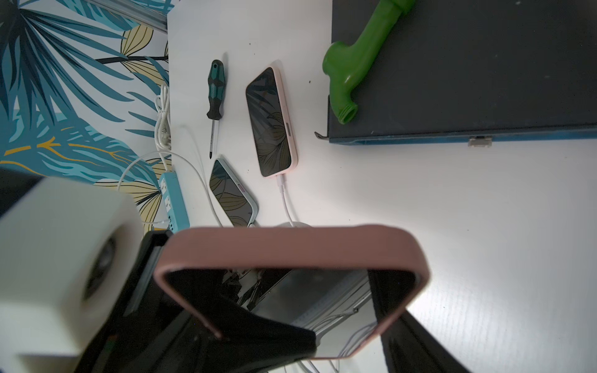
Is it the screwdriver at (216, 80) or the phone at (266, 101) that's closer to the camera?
phone
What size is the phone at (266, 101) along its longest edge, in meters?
0.152
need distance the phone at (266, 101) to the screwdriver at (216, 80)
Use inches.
5.3
